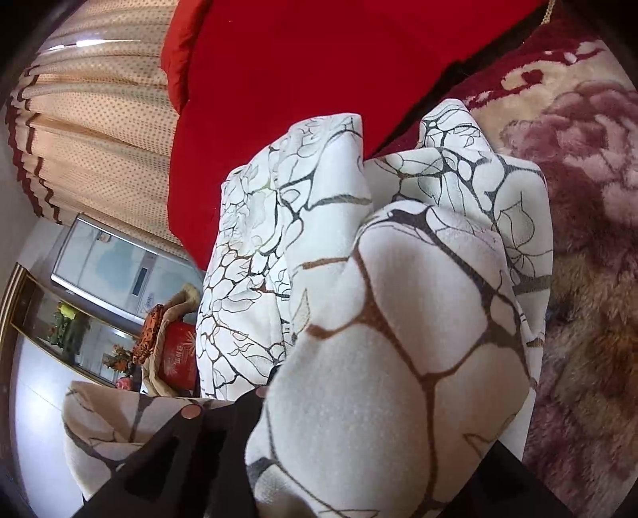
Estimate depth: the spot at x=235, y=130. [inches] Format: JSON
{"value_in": 16.9}
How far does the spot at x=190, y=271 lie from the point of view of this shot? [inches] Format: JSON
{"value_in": 55.5}
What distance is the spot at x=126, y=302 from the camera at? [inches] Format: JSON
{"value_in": 44.8}
